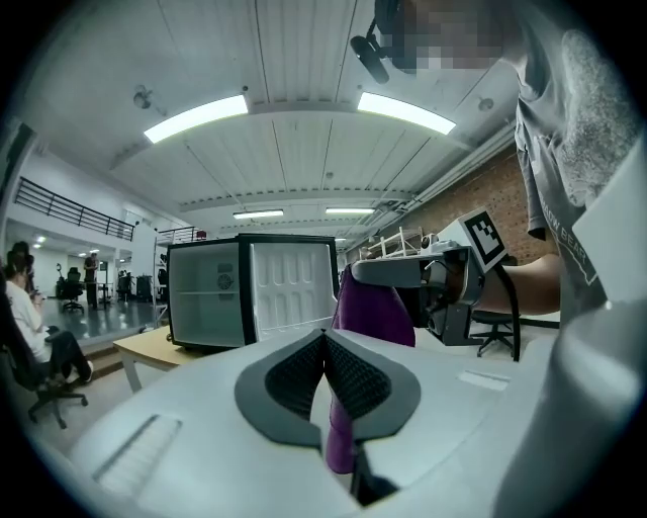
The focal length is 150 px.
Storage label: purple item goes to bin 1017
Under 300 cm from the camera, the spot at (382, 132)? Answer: yep
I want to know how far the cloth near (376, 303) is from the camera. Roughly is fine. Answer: around 16 cm
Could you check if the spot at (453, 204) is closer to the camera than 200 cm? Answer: nope
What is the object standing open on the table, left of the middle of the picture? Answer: A mini fridge
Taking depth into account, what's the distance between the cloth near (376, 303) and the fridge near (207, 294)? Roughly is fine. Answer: around 88 cm
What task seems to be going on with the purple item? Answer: Gripping or moving purple cloth
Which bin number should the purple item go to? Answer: Bin 1017
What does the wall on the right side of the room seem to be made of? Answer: Brick
